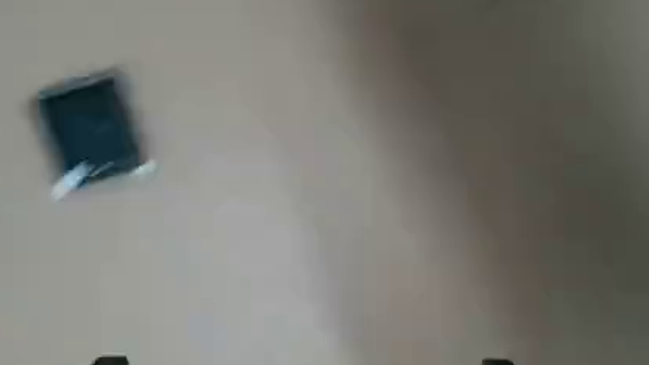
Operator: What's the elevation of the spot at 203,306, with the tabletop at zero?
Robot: 0.0 centimeters
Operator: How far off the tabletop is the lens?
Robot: 51.2 centimeters
